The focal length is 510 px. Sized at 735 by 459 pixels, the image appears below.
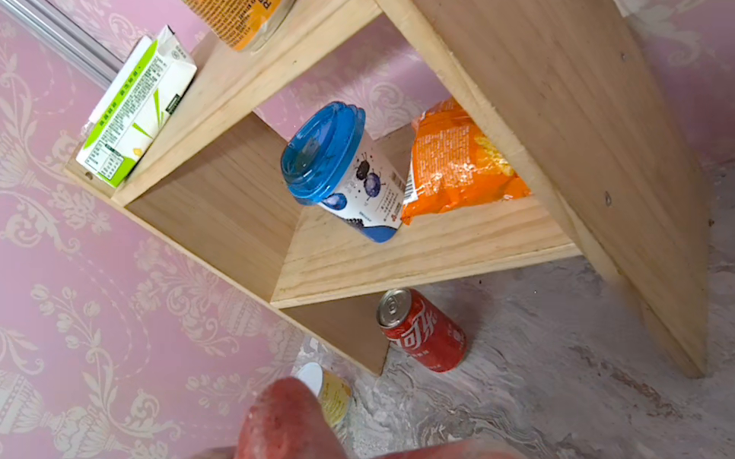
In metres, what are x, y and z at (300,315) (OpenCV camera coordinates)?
(-0.089, 0.106, 0.655)

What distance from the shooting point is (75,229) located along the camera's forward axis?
0.732 meters

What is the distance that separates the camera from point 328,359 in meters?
0.839

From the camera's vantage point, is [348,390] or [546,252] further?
[348,390]

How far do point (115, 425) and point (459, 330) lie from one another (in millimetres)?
540

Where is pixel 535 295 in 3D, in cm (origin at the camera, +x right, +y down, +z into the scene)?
(19.7, 7.9, 64.5)

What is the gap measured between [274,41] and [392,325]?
348 mm

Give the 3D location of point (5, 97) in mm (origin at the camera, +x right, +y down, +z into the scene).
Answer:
(-514, -175, 692)

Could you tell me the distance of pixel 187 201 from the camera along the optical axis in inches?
22.51

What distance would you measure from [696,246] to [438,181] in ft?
0.877

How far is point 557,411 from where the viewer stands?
1.780 ft

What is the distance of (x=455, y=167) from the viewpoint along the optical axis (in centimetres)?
41.3

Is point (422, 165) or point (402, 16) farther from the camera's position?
point (422, 165)

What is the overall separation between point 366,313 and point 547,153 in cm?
45.1

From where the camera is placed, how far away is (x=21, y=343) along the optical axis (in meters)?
0.657

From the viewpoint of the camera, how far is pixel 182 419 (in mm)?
807

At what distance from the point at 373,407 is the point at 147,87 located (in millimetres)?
481

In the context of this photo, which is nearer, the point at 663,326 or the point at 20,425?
the point at 663,326

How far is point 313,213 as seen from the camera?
0.664 m

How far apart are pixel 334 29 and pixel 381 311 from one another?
390mm

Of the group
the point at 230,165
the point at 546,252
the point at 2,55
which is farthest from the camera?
the point at 2,55

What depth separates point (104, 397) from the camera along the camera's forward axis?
72.4cm

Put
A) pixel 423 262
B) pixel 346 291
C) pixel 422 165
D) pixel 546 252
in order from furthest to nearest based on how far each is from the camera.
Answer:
pixel 346 291, pixel 423 262, pixel 422 165, pixel 546 252
